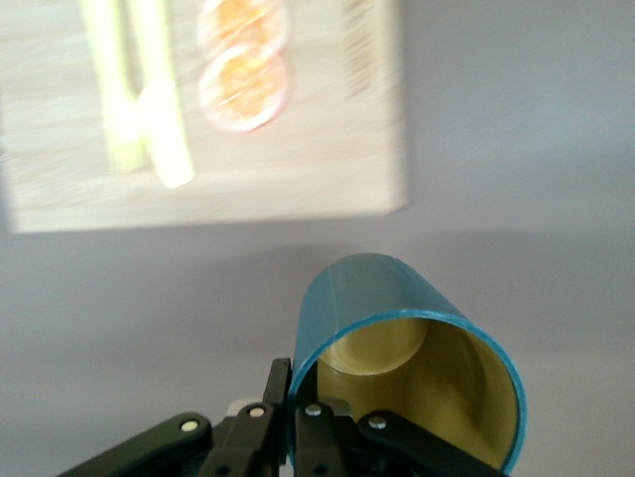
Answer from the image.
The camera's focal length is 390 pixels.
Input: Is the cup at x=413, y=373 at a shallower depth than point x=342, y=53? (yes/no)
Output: Yes.
